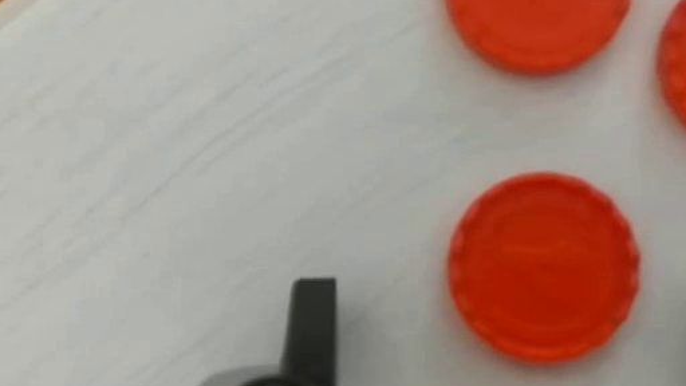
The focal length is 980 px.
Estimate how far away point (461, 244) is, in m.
0.16
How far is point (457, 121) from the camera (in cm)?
16.8
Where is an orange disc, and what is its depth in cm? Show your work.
Position in the image: (541, 243)
Endpoints: (543, 173), (543, 363)
Span in the image = 363 - 173 = 190 px
Actual span ≈ 3.2 cm
Depth = focal length × actual span / span in the image = 980 × 3.2 / 190 = 16.5 cm
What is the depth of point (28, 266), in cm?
16.8
